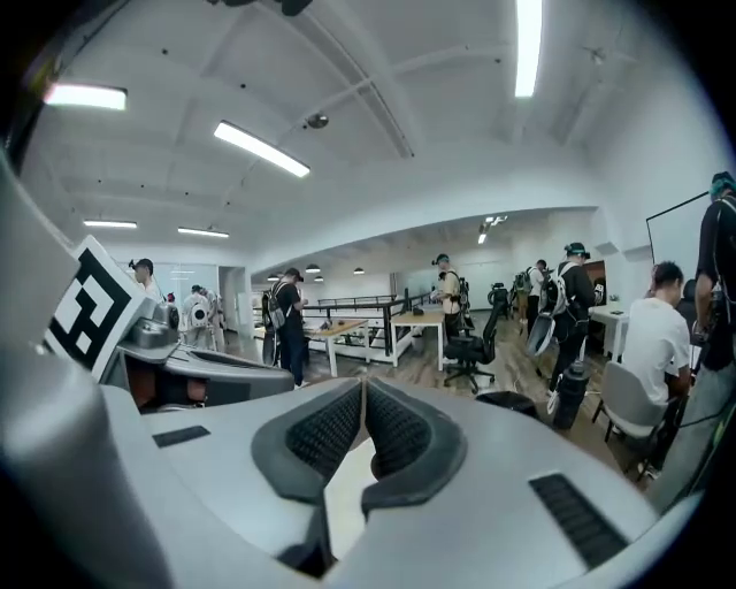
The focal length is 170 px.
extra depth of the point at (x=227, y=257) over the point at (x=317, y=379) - 1.93 m
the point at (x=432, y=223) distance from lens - 2.34 m
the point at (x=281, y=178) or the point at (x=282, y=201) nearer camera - The point at (x=281, y=178)
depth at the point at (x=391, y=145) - 2.18 m
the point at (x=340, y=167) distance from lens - 2.78 m
